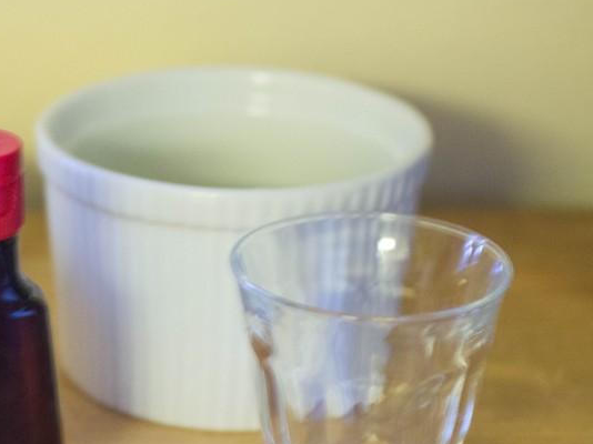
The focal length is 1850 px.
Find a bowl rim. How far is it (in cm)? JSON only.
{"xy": [212, 191], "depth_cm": 47.2}
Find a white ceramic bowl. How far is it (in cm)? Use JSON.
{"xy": [190, 217], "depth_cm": 47.5}
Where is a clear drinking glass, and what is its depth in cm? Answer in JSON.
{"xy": [365, 371], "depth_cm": 44.1}
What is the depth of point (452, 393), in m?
0.445
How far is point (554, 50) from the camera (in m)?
0.604
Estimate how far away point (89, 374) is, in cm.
51.4
